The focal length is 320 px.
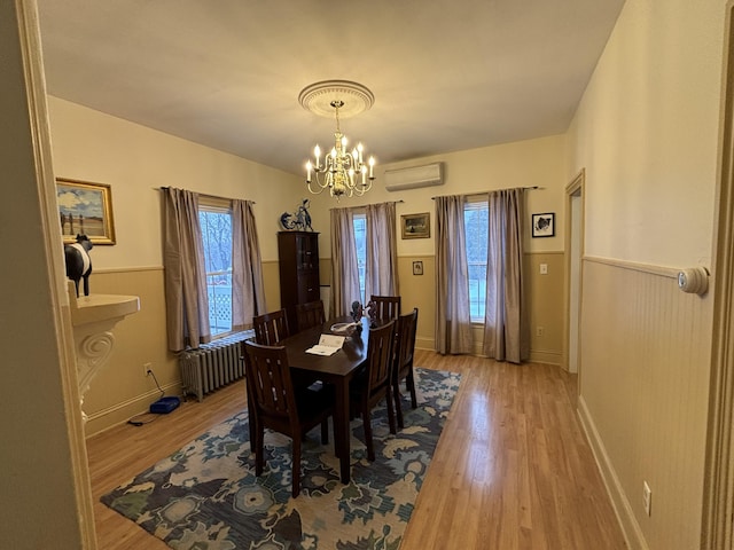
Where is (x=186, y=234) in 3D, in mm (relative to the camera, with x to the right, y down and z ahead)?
(-1878, -423, 3293)

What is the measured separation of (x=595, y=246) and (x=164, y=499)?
3300 millimetres

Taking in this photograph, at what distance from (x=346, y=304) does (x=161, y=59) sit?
3.65 m

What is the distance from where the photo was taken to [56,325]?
0.45 m

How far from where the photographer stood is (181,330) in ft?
10.6

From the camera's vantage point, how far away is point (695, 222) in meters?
1.09

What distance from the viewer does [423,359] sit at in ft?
13.7

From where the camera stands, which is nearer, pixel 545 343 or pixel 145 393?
pixel 145 393

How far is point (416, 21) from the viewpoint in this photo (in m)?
1.78

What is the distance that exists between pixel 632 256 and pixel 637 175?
40 centimetres

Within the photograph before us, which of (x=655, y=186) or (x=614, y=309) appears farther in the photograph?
(x=614, y=309)

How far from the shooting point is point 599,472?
6.59 ft

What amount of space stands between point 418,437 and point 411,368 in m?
0.61

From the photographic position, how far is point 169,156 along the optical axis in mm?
3264

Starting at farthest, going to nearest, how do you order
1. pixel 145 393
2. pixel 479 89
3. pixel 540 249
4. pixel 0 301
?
pixel 540 249 > pixel 145 393 > pixel 479 89 > pixel 0 301

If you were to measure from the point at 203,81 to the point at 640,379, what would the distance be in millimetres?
3239

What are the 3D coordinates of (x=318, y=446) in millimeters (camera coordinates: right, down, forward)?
(-369, 1297, 2396)

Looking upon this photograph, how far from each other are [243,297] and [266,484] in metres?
2.41

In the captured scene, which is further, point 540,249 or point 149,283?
point 540,249

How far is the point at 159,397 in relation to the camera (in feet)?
10.3

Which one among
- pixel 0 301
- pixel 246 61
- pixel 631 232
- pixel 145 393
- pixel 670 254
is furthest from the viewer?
pixel 145 393

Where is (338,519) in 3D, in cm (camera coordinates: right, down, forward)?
(-15, 134, 174)

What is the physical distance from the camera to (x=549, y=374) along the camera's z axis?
356 cm
